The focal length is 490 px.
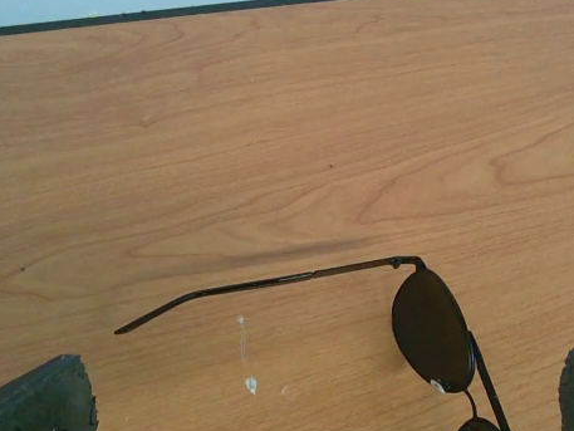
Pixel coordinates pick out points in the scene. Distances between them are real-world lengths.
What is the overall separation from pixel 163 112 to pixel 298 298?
6.26 inches

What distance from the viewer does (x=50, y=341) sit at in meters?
0.26

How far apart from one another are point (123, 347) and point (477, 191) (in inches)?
9.30

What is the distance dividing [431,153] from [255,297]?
0.522ft

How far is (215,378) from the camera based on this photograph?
25.0 cm

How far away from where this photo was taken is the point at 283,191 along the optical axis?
0.31 m

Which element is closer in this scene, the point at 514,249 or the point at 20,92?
the point at 514,249

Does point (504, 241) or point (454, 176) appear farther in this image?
point (454, 176)

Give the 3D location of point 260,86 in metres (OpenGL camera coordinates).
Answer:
(-0.019, 0.094, -0.357)

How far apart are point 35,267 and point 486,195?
0.908 feet

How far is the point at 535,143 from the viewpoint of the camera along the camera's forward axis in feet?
1.14

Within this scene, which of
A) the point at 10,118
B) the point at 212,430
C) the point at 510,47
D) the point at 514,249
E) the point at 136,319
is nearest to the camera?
the point at 212,430

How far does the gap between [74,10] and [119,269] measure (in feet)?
0.80

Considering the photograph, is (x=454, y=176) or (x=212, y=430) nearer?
(x=212, y=430)

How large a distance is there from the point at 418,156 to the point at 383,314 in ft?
0.39

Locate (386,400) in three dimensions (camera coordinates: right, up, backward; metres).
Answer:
(0.051, -0.094, -0.250)

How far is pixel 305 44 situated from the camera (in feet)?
1.26

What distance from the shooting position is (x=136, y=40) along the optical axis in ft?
1.22

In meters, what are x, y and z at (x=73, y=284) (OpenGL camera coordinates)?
(-0.114, -0.037, -0.271)

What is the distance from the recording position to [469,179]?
0.33 metres

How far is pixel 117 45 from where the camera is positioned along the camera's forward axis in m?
0.37

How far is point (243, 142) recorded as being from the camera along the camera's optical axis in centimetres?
32.9

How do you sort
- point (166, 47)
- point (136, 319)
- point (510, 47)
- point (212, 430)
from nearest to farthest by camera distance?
point (212, 430), point (136, 319), point (166, 47), point (510, 47)
